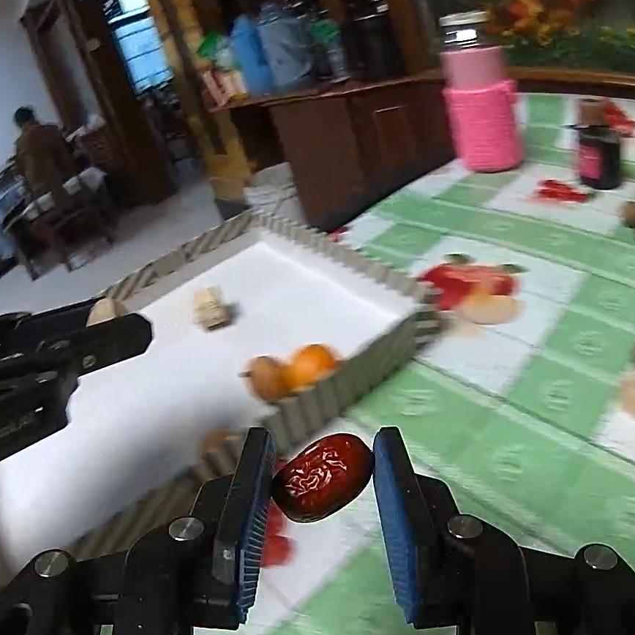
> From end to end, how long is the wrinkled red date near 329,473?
approximately 1.1 inches
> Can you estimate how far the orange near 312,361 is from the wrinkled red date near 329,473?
approximately 5.6 inches
